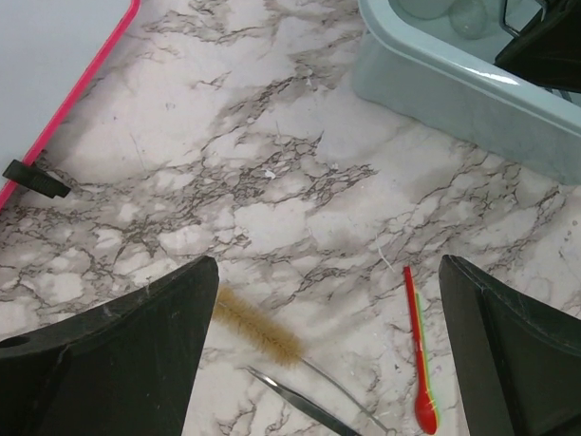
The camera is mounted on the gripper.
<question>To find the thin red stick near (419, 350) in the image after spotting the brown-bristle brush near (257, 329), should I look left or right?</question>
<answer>right</answer>
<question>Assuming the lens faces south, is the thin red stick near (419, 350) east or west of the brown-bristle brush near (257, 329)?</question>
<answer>west</answer>
